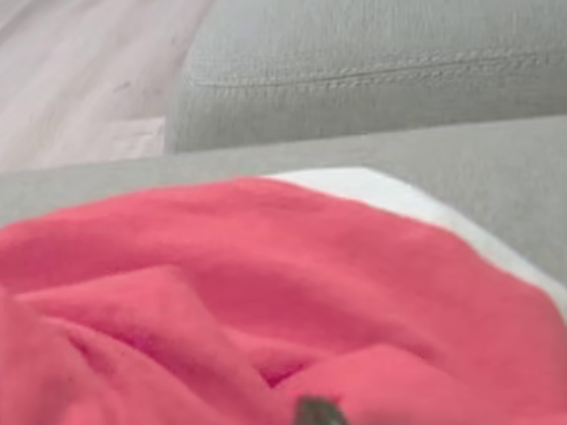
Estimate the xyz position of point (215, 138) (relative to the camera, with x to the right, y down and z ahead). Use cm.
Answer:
(-4.8, -5.0, 48.1)

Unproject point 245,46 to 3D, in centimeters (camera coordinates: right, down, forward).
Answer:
(-2.8, -11.0, 49.0)

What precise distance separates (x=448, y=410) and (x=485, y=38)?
0.36 metres

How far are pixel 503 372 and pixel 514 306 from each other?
16 mm

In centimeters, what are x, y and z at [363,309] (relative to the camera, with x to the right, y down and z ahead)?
(1.6, 2.0, 14.1)

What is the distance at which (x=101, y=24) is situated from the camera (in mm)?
1692

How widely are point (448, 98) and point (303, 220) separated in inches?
11.60

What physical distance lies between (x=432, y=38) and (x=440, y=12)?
1.9 cm

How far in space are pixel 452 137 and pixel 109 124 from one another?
1.04m

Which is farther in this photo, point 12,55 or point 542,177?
point 12,55

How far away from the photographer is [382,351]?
0.406ft

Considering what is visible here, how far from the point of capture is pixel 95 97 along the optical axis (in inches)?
53.42

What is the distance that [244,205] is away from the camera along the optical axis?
0.542 feet

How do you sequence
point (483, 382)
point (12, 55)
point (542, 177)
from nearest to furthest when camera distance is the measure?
point (483, 382) < point (542, 177) < point (12, 55)

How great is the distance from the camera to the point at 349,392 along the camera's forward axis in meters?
0.11

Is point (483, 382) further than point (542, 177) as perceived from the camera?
No

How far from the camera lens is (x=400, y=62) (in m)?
0.44

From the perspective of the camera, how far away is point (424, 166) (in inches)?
10.55

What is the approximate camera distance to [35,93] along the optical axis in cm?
145.4

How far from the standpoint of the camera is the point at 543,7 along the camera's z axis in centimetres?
43.3

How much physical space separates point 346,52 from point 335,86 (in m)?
0.02

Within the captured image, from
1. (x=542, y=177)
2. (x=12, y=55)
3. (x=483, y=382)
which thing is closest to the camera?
(x=483, y=382)
